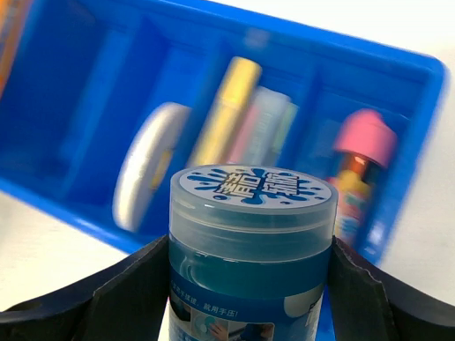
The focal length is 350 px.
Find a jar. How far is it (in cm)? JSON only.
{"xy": [247, 290], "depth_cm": 11.0}
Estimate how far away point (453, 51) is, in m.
0.298
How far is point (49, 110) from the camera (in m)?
0.337
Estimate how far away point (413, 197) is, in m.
0.293
